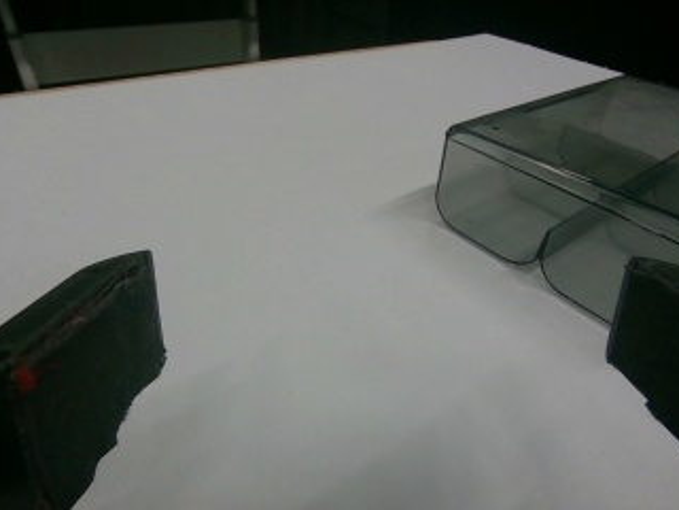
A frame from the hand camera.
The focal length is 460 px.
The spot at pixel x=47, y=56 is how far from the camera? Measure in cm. 151 centimeters
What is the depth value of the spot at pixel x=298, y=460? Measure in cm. 14 centimeters
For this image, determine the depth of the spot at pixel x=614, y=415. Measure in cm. 15 centimeters
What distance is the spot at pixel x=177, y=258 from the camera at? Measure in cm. 21 centimeters
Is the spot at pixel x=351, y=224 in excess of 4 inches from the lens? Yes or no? yes
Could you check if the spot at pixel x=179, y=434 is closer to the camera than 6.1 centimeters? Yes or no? no
